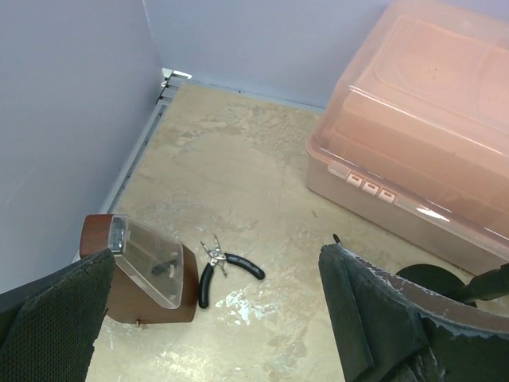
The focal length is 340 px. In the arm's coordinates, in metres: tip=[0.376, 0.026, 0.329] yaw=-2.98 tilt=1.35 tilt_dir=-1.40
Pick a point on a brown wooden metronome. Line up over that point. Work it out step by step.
Brown wooden metronome: at (156, 280)
Spot straight below the gripper: (233, 341)
Error right in the picture ≈ -0.074 m
Error up in the picture ≈ 0.039 m
Picture right, in the arm's axes = (cos(yaw), sin(yaw)) = (cos(-2.98), sin(-2.98)) = (-0.987, -0.161)
Picture up, in the arm's axes = (-sin(yaw), cos(yaw)) = (0.161, -0.987)
Move = error right × picture right + error up × picture up = -0.074 × (-0.987, -0.161) + 0.039 × (0.161, -0.987) = (0.079, -0.027) m
Target = tip + move = (0.376, 0.026) + (0.079, -0.027) = (0.455, -0.001) m
Distance to move = √(0.079² + (-0.027)²) = 0.083 m
Lined up before the move (within 0.02 m)? 0.083 ≥ 0.02, so no
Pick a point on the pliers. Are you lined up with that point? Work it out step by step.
Pliers: at (216, 255)
Spot straight below the gripper: (233, 341)
Error right in the picture ≈ -0.024 m
Error up in the picture ≈ 0.107 m
Picture right, in the arm's axes = (cos(yaw), sin(yaw)) = (cos(-2.98), sin(-2.98)) = (-0.987, -0.161)
Picture up, in the arm's axes = (-sin(yaw), cos(yaw)) = (0.161, -0.987)
Move = error right × picture right + error up × picture up = -0.024 × (-0.987, -0.161) + 0.107 × (0.161, -0.987) = (0.041, -0.102) m
Target = tip + move = (0.376, 0.026) + (0.041, -0.102) = (0.417, -0.076) m
Distance to move = √(0.041² + (-0.102)²) = 0.110 m
Lined up (within 0.02 m)? 0.110 ≥ 0.02, so no
